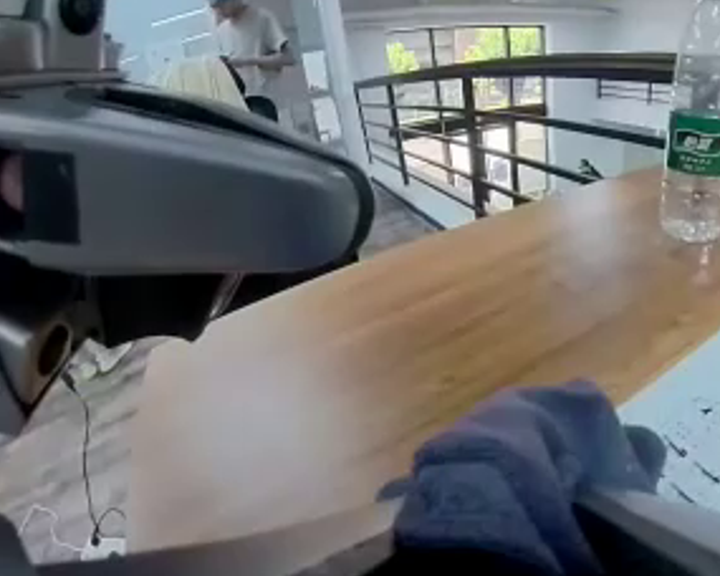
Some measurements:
depth at point (519,51)	498 centimeters.
point (663,536) or point (675,327) farther away	Point (675,327).
point (655,564) camera depth	5 centimeters.
depth to point (693,241)	34 centimeters.
d(point (655,564), point (693,241))	47 centimeters.
point (486,248) distance to camera	47 centimeters.
distance camera to point (256,390)	37 centimeters.
range point (675,327) to point (256,390)	39 centimeters.
